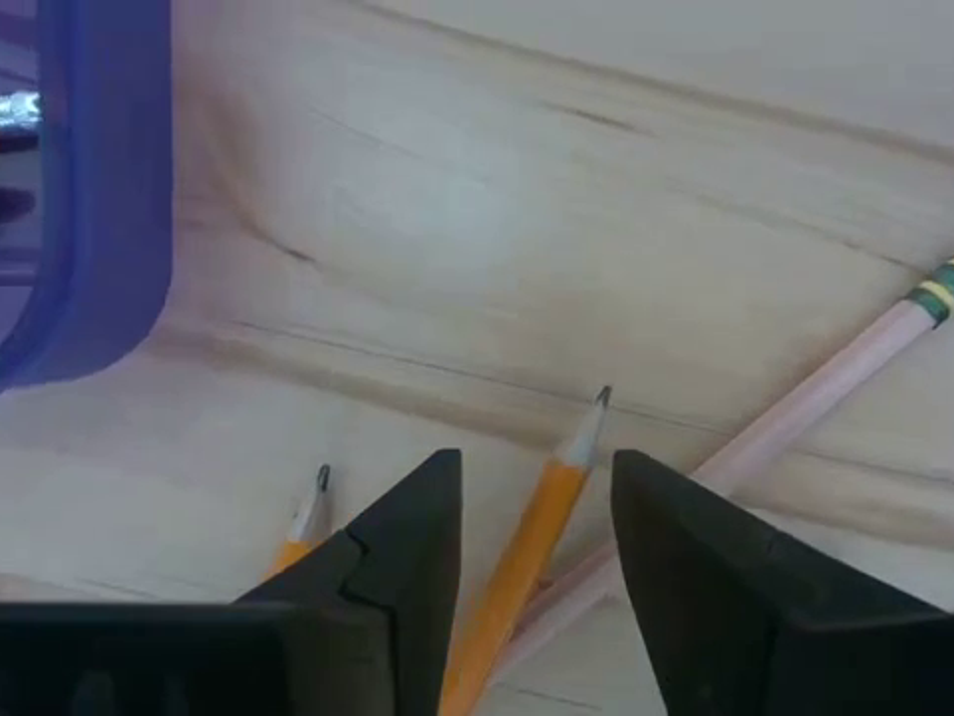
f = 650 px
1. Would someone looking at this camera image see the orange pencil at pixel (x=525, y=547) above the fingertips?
no
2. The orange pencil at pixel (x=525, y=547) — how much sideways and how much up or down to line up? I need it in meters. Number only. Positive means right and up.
-0.002, -0.020
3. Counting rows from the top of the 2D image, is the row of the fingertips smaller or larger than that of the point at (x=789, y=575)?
smaller
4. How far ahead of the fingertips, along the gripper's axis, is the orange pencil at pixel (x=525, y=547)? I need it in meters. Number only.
0.006
